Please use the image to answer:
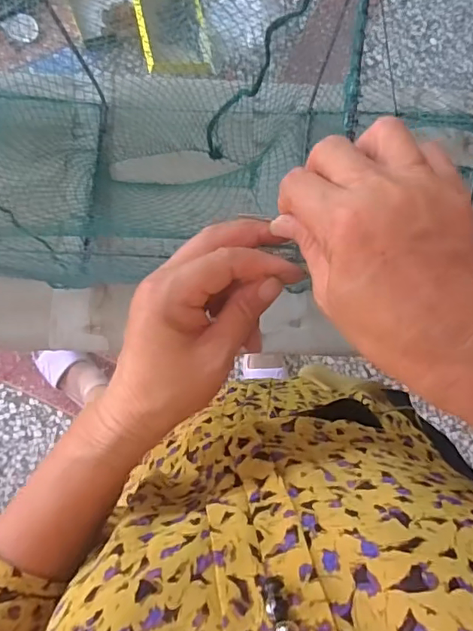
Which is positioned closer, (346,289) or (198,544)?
(346,289)

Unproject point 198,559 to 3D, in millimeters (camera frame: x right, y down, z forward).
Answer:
(-16, 104, 235)

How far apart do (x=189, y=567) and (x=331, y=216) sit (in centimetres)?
16.1

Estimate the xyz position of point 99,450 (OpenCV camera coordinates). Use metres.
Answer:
(-0.067, 0.065, 0.262)

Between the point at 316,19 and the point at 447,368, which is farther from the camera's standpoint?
the point at 316,19

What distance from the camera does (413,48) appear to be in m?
1.209

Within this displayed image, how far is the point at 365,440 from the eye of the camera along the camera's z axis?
0.320m

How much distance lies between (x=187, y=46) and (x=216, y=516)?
4.026 ft

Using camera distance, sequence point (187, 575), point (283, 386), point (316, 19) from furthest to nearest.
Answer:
point (316, 19), point (283, 386), point (187, 575)

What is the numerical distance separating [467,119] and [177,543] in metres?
0.505

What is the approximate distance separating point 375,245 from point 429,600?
13.5 cm

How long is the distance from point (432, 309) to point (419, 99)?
1234 mm

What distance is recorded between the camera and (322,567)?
0.225 meters

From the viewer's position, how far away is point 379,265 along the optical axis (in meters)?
0.199

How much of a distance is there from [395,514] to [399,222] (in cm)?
13.2

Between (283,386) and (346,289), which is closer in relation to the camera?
(346,289)

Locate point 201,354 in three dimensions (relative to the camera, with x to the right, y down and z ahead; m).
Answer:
(-0.017, 0.018, 0.257)

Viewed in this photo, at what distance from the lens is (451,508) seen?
0.793ft

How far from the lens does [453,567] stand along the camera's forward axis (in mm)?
210

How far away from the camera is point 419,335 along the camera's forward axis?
20.1 centimetres

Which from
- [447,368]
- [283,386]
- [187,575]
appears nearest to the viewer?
[447,368]

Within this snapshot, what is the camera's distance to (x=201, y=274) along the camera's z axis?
0.829 ft

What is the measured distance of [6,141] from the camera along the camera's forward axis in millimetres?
506
